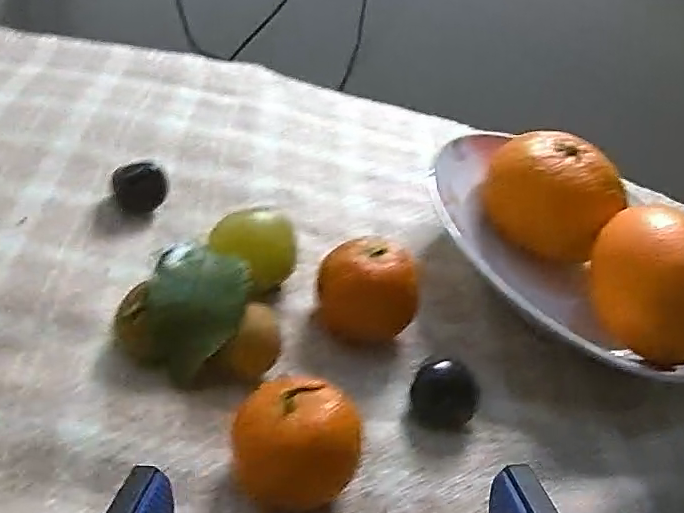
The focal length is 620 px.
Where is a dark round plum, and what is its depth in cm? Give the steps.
Location: (442, 392)
Edge pixels: (408, 393), (480, 398)
Apparent span = sqrt((480 - 408)**2 + (398 - 393)**2) = 72 px
True span ~ 2.6 cm
Depth = focal length * true span / apparent span = 620 * 2.6 / 72 = 22.4 cm
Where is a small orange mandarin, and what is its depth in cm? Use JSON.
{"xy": [296, 441], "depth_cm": 15.6}
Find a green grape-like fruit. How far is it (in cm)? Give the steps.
Location: (258, 243)
Edge pixels: (231, 212), (287, 278)
Apparent span = sqrt((287 - 231)**2 + (278 - 212)**2) = 87 px
True span ~ 3.3 cm
Depth = focal length * true span / apparent span = 620 * 3.3 / 87 = 23.5 cm
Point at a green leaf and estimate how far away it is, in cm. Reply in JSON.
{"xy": [196, 308], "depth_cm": 18.8}
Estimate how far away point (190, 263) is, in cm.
19.5
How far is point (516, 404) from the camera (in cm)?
23.1
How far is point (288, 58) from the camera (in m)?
0.627
